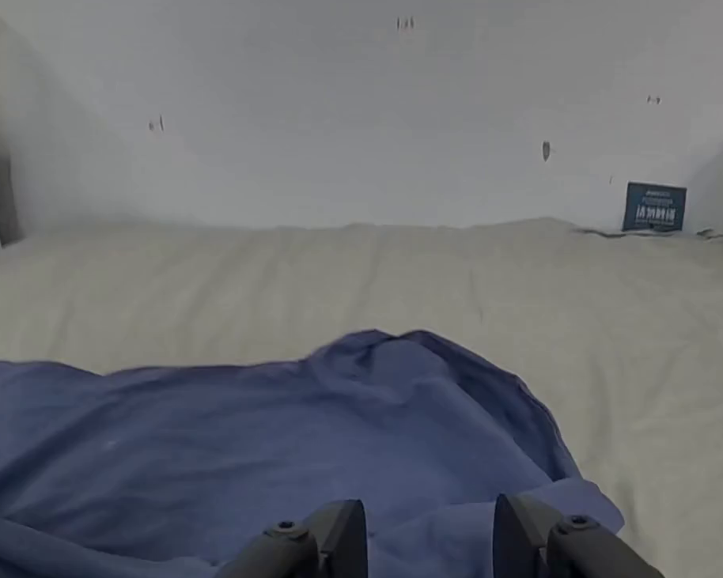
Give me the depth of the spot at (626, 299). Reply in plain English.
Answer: From the viewpoint of this photo, the spot at (626, 299) is 0.542m away.
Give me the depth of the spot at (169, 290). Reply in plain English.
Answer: From the viewpoint of this photo, the spot at (169, 290) is 0.646m away.
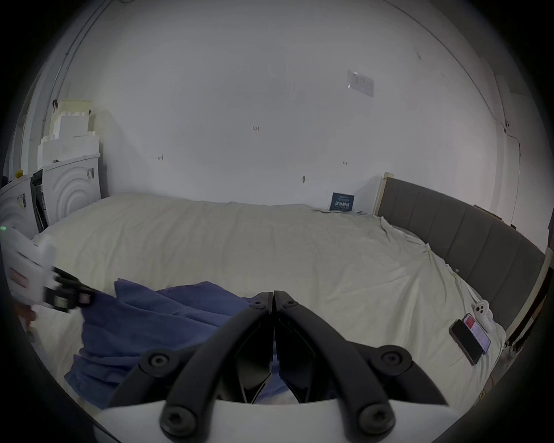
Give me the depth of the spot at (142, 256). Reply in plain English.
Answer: From the viewpoint of this photo, the spot at (142, 256) is 0.354m away.
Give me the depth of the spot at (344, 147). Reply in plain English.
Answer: From the viewpoint of this photo, the spot at (344, 147) is 0.961m away.
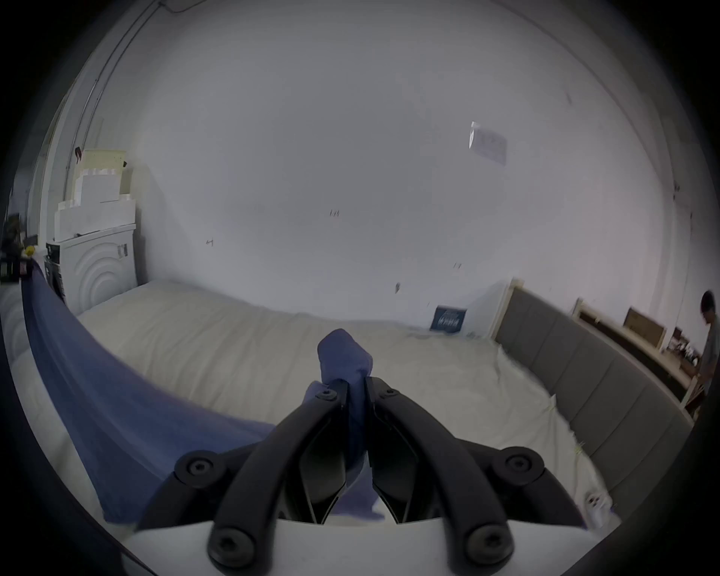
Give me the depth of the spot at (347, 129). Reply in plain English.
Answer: From the viewpoint of this photo, the spot at (347, 129) is 0.771m away.
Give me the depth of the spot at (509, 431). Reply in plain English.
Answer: From the viewpoint of this photo, the spot at (509, 431) is 0.406m away.
